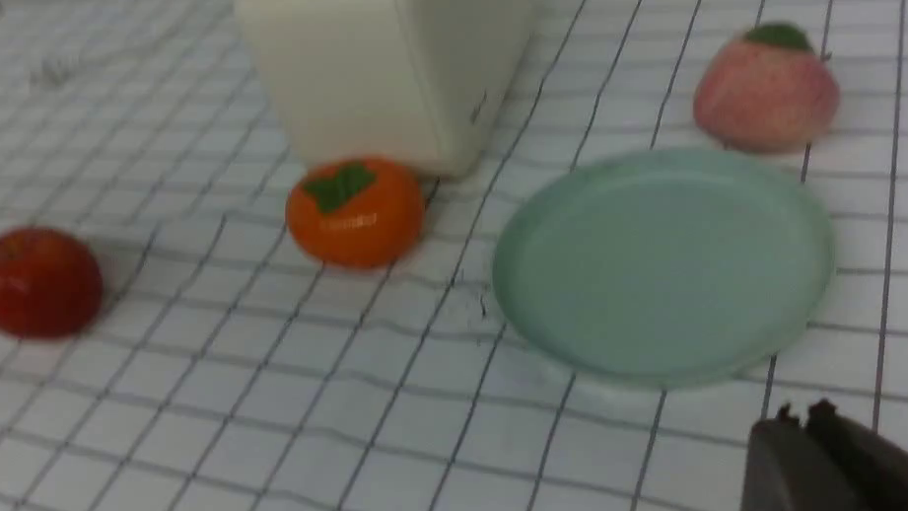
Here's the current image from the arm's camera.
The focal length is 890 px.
Before the grasp: does the plate fit within a 30cm grip aperture? Yes or no?
=> yes
